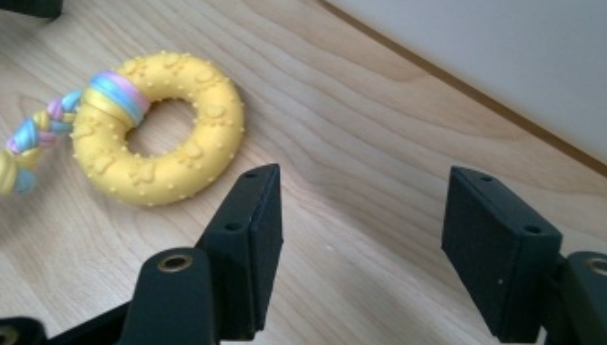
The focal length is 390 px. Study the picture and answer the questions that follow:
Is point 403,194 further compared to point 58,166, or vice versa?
point 58,166

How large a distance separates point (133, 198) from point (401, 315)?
0.355 ft

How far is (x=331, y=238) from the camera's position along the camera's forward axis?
0.15 meters

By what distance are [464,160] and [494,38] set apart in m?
0.05

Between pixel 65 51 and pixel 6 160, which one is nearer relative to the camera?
pixel 6 160

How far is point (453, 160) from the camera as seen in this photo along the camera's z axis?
0.15m

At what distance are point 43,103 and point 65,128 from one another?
0.111 ft

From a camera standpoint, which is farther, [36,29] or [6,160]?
[36,29]

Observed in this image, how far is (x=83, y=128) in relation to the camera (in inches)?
6.19

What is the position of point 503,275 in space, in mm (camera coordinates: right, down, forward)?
(39, 20, 73)

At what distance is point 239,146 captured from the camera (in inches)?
6.72

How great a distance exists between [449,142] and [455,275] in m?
0.05

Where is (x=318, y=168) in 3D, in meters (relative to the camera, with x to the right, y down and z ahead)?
(0.007, -0.002, 0.160)

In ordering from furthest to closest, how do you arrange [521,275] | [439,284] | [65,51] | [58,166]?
[65,51] → [58,166] → [439,284] → [521,275]

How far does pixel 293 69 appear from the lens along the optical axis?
0.19m

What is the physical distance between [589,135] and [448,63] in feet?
0.19

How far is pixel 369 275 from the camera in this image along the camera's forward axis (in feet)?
0.45

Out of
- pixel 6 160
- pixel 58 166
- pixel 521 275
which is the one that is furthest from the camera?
pixel 58 166

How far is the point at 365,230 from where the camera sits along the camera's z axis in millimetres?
145

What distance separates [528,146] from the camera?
0.15m

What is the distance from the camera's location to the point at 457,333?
0.410 feet

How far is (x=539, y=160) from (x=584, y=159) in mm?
17

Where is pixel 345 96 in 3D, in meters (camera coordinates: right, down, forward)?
(0.019, -0.034, 0.175)
